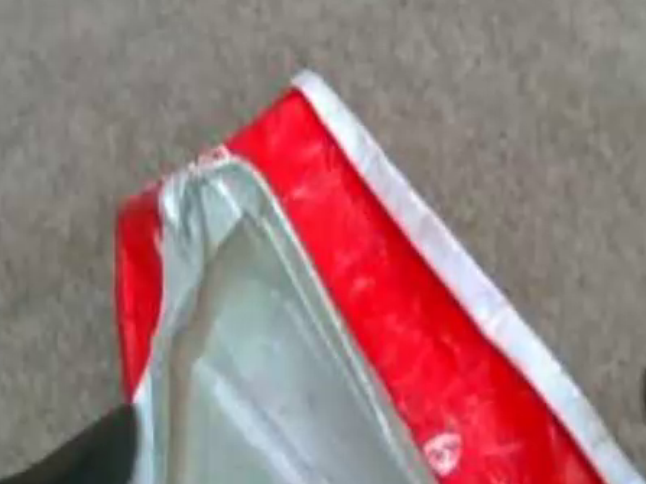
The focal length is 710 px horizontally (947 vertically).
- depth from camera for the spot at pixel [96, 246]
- Depth: 18.9 cm.
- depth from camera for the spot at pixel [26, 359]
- Depth: 17.5 cm.
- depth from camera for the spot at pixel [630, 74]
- Depth: 22.2 cm.
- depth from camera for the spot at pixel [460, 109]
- Depth: 21.3 cm.
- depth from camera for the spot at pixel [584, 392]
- Depth: 17.7 cm.
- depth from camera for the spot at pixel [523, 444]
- Depth: 15.7 cm.
